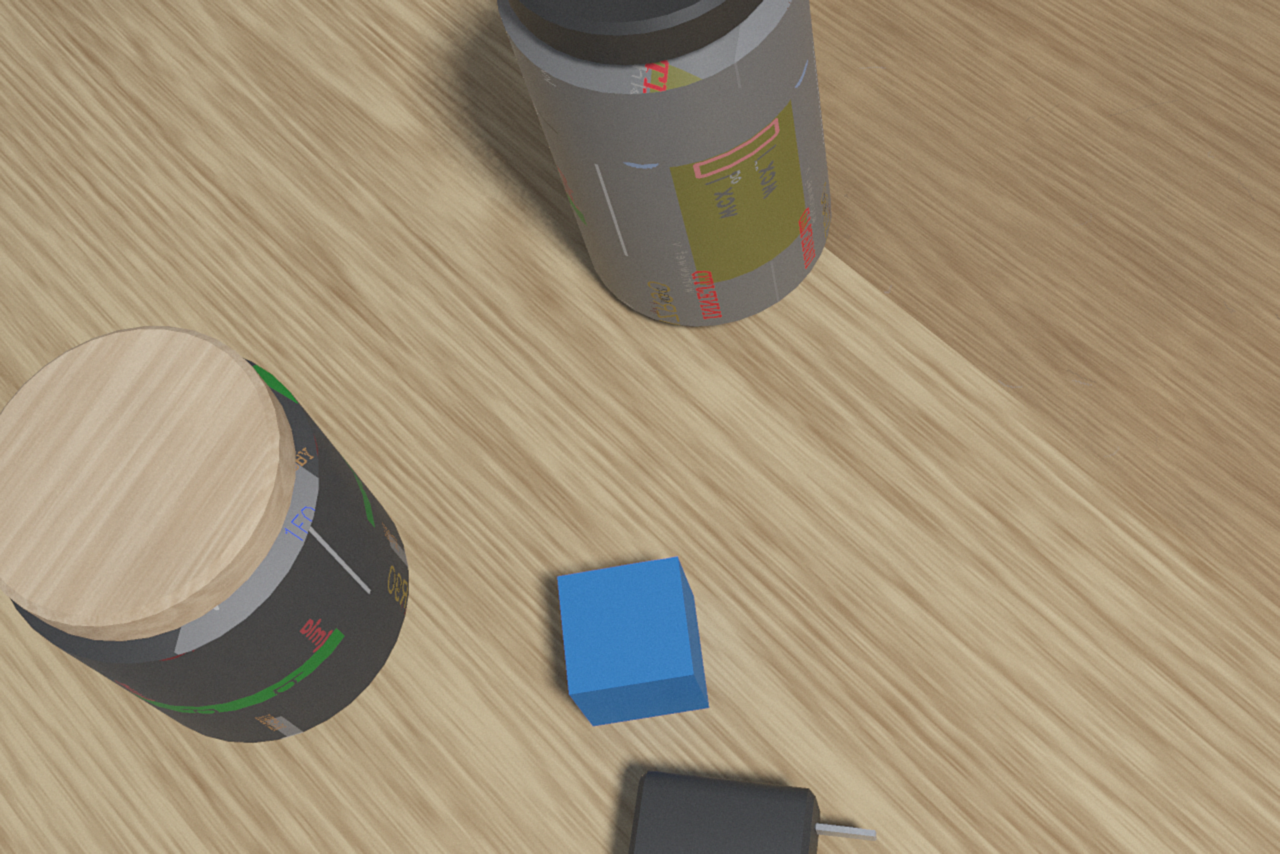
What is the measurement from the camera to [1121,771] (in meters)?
0.425

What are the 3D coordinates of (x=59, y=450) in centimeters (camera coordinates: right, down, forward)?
(-13.8, 0.6, 39.6)

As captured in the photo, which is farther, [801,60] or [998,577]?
[998,577]

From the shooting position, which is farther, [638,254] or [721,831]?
[638,254]

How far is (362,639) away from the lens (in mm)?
445

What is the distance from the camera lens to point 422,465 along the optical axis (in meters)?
0.495

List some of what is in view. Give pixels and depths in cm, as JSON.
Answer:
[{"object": "cube", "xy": [632, 642], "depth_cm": 42.7}]

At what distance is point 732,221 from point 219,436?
146 mm

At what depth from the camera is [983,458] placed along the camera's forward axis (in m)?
0.467

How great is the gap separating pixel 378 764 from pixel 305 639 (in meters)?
0.057

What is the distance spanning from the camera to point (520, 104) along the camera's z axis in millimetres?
545

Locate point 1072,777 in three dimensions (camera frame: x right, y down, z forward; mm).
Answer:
(111, 90, 427)

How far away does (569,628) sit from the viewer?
1.415 ft

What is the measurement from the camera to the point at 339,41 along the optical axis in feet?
1.864

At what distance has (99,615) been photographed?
37.6 centimetres

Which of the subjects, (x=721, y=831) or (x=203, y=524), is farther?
(x=721, y=831)

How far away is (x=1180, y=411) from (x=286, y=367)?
0.875 feet

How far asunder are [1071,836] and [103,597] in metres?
0.244
